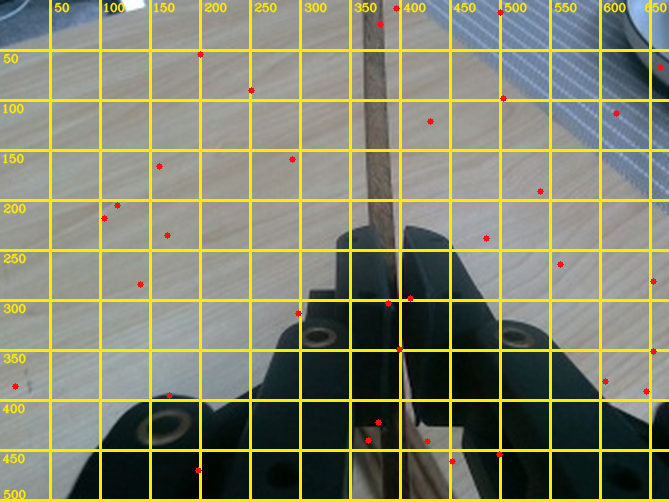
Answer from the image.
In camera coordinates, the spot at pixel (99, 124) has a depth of 11.8 in.
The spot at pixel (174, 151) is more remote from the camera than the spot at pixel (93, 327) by 2.5 in.
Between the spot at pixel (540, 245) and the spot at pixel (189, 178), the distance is 8.0 in.
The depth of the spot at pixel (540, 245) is 9.3 in.
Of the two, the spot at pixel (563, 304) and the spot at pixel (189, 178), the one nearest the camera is the spot at pixel (563, 304).
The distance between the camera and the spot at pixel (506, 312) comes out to 8.5 in.
